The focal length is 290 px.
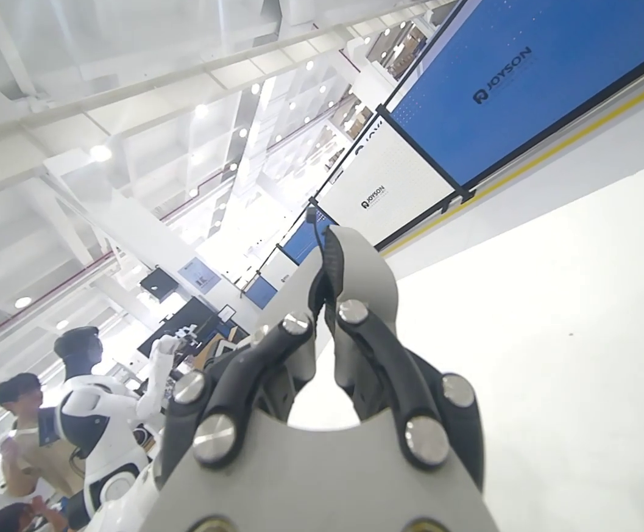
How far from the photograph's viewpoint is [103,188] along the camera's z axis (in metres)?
5.400

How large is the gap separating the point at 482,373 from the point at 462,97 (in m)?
2.202

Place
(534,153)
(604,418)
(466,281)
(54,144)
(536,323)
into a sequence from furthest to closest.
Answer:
(54,144) > (534,153) > (466,281) > (536,323) > (604,418)

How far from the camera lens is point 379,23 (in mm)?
8120

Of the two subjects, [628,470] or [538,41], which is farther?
[538,41]

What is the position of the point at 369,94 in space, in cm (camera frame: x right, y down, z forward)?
(153.8, -533.1, 813.3)

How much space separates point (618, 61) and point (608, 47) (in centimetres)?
10.1

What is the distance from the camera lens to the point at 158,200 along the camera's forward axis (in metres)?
7.629

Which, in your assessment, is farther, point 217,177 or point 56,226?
point 217,177

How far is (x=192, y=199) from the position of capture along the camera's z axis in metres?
8.489

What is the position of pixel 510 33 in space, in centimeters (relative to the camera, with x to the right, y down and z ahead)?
(114.0, -139.7, 152.8)

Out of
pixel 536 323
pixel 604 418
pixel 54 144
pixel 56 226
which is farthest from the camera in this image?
pixel 56 226

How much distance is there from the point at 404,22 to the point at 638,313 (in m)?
11.819

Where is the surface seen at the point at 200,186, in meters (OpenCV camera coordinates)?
(-3.690, -2.473, 8.442)

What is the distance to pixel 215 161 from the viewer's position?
313.46 inches

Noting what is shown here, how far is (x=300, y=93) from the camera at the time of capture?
796.5cm

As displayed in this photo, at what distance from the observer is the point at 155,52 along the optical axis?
5.550m

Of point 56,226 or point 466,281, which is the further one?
point 56,226

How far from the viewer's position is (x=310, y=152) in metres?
8.258

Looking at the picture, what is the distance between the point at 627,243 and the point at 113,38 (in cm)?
745.5

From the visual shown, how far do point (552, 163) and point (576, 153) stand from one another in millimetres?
116

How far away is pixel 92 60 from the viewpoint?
4944 mm

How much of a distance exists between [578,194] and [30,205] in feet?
27.819
